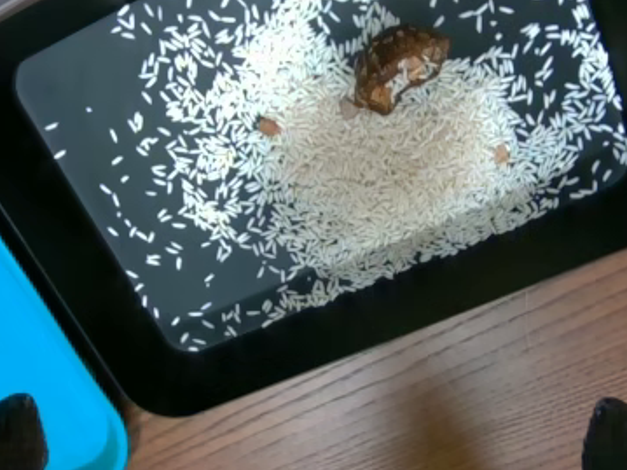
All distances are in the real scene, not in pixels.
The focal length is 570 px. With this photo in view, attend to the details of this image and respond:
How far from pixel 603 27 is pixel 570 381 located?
0.183 meters

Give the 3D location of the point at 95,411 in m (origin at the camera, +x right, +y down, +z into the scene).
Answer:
(-0.122, 0.098, 0.317)

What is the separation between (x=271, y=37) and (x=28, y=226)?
0.134 meters

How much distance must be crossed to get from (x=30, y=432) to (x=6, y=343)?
0.241m

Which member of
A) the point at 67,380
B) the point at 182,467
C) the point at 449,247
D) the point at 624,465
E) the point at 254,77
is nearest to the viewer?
the point at 624,465

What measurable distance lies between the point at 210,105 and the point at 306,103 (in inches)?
1.72

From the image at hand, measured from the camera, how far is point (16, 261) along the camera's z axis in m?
0.272

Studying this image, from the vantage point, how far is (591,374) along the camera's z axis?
308 mm

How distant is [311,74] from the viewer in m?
0.250

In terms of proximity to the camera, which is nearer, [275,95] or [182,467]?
[275,95]

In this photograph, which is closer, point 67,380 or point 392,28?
point 392,28

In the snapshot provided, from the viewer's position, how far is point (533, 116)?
10.11 inches

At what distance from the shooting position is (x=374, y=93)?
0.237m

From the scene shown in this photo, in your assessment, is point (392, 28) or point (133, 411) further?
point (133, 411)

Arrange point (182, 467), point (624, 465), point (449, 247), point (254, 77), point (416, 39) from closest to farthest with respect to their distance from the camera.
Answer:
1. point (624, 465)
2. point (416, 39)
3. point (254, 77)
4. point (449, 247)
5. point (182, 467)

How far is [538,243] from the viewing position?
269mm

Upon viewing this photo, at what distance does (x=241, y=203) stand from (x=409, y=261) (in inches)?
3.43

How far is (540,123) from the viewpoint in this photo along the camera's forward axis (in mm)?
258

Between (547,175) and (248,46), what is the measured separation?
5.93 inches

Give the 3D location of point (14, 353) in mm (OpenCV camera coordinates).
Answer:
(-161, 64, 304)

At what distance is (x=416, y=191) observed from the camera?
0.882 feet

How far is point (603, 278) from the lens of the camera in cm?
28.8

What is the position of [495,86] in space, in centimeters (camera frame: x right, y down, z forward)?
(8.1, -6.7, 25.2)
